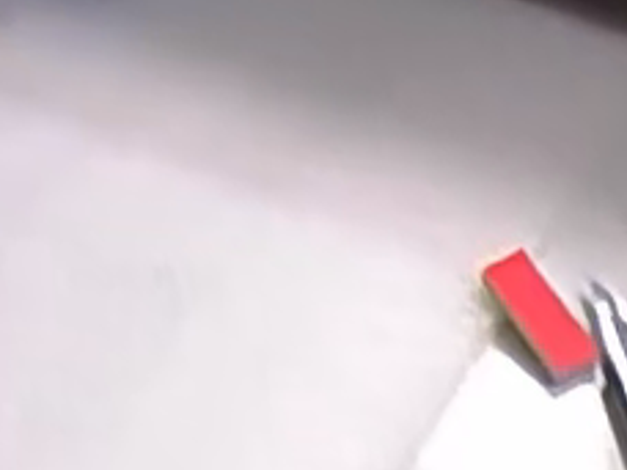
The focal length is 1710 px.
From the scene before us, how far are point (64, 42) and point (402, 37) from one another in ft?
0.313

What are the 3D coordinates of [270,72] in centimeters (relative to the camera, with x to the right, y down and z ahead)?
(-1.2, -4.6, 48.4)

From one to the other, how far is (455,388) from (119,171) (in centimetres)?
10.9

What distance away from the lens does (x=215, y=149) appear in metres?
0.463

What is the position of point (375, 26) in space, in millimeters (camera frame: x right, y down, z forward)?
(18, -61, 499)

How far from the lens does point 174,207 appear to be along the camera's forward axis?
0.448 m

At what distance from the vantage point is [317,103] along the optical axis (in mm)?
478

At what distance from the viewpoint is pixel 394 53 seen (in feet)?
1.612

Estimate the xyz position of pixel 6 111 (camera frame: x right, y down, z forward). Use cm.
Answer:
(-8.1, -3.3, 46.9)

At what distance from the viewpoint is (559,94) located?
0.482m

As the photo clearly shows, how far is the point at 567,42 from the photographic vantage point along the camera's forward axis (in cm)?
49.3

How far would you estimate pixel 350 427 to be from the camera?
1.338 feet

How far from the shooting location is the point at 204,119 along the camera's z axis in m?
0.469

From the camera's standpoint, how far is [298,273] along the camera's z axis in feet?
1.421
